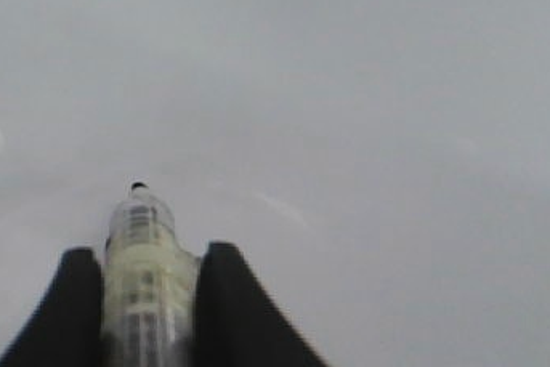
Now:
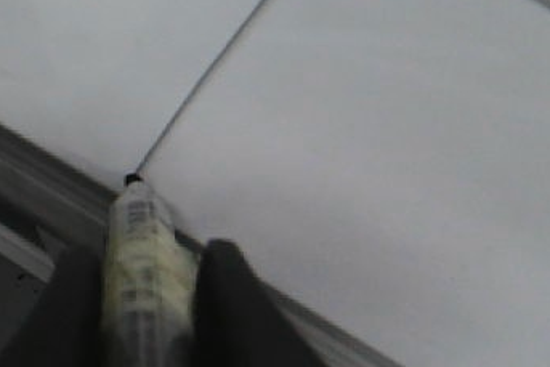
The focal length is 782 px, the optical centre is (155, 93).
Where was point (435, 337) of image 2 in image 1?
out of view
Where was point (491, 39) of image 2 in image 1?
out of view
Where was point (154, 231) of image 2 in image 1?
moved
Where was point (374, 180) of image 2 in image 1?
out of view
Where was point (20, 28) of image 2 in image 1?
out of view
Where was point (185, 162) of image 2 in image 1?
out of view
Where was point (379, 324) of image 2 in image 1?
out of view
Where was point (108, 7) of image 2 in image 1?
out of view
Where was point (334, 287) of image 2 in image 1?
out of view
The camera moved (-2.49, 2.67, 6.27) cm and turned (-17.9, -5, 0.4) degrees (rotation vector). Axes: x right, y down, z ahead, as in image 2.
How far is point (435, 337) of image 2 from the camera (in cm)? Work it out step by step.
Match in image 1: out of view, so can't triangulate
Estimated depth ≈ 18.4 cm
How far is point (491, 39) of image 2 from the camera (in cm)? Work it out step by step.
Match in image 1: out of view, so can't triangulate
Estimated depth ≈ 16.6 cm
